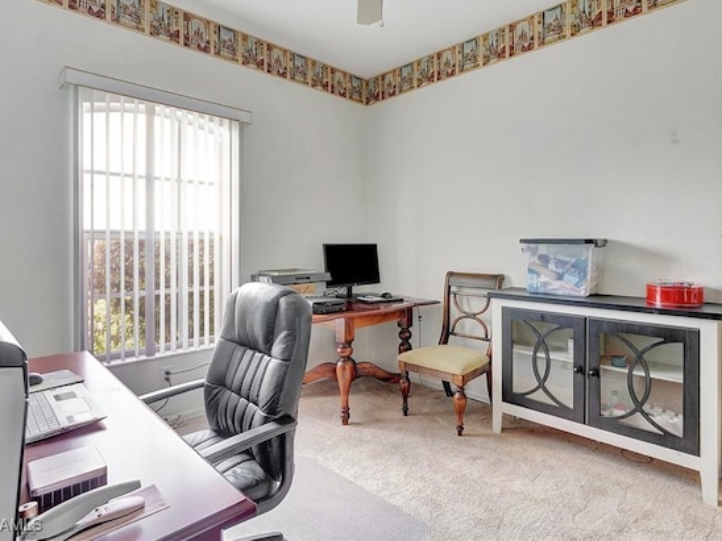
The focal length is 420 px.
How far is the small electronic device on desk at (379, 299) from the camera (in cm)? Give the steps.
Opposite edges: (355, 299), (401, 297)
True size ≈ 37.1 cm
Apparent size = √((401 - 355)² + (299 - 297)²) = 46 px
Depth = focal length × true size / apparent size = 420 × 37.1 / 46 = 338.7 cm
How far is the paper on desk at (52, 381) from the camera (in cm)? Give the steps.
Opposite edges: (28, 388), (83, 379)
True size ≈ 19.3 cm
Apparent size = √((83 - 28)² + (388 - 379)²) = 56 px
Depth = focal length × true size / apparent size = 420 × 19.3 / 56 = 144.8 cm
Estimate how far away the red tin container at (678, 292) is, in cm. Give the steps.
Opposite edges: (645, 293), (704, 294)
True size ≈ 29.4 cm
Apparent size = √((704 - 645)² + (294 - 293)²) = 59 px
Depth = focal length × true size / apparent size = 420 × 29.4 / 59 = 209.3 cm
